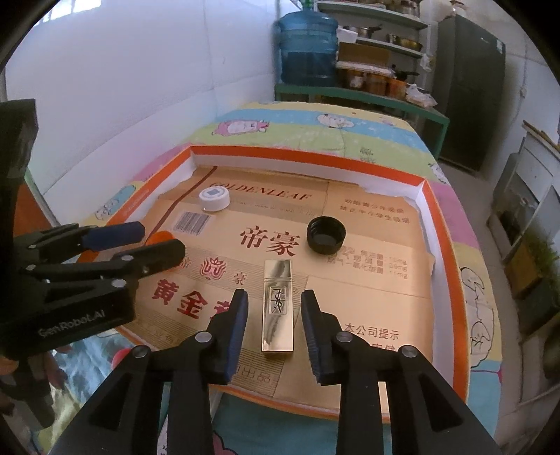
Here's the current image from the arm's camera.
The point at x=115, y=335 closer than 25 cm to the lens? yes
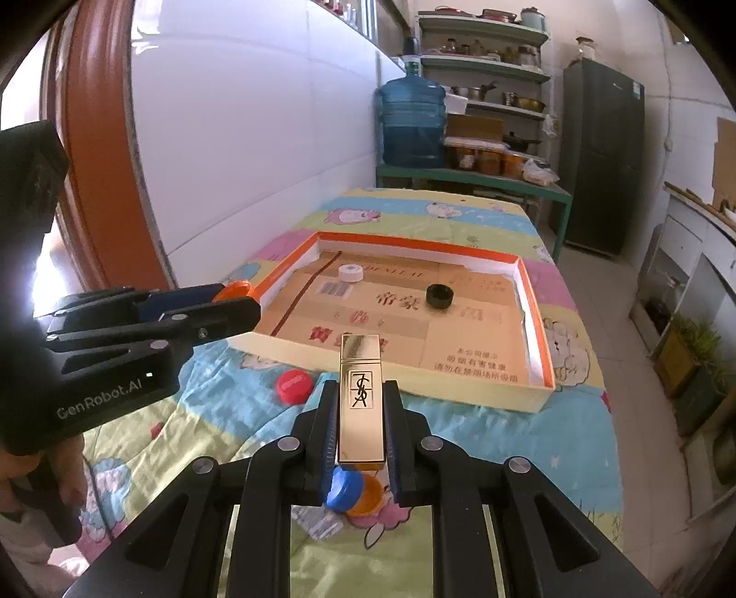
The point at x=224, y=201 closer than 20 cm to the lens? no
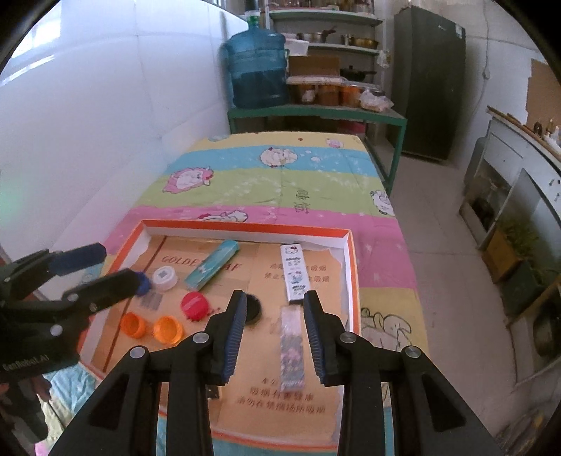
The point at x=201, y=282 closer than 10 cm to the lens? no
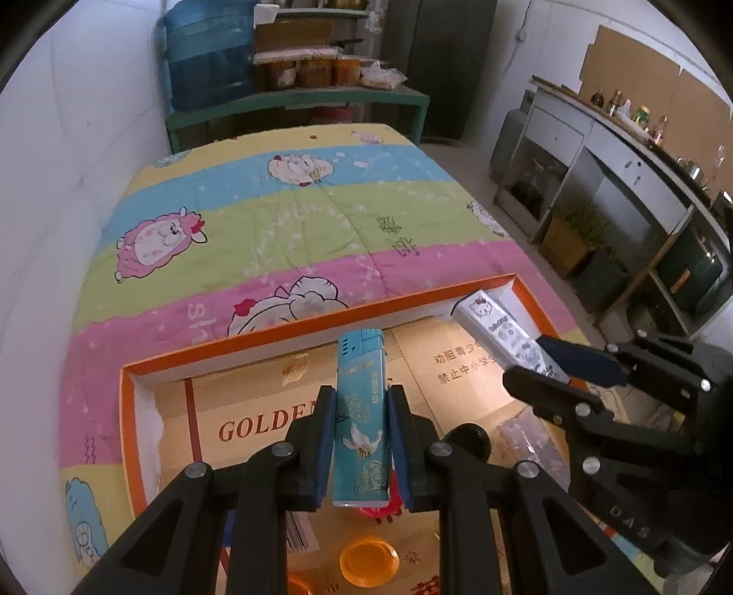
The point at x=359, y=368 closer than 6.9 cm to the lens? no
